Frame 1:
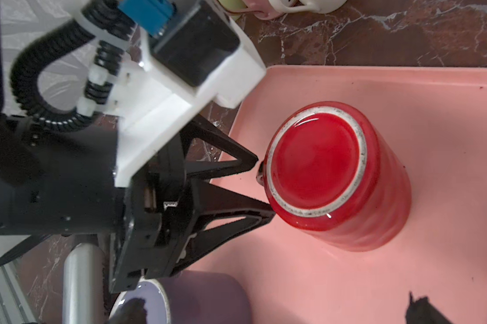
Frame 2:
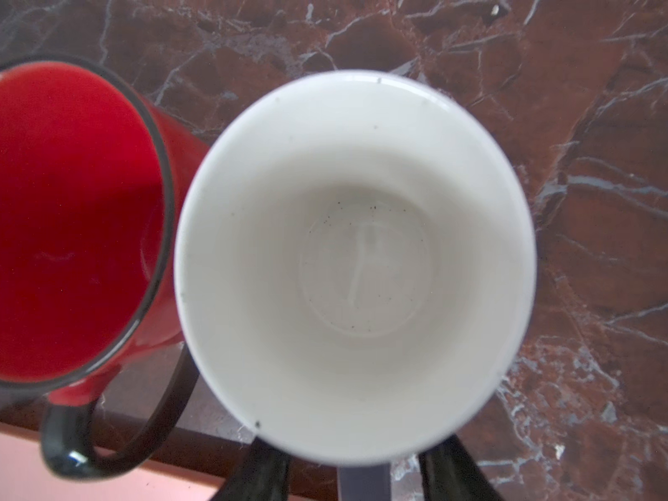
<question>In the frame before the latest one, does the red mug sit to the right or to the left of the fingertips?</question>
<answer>Right</answer>
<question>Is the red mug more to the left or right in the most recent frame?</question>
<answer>Left</answer>
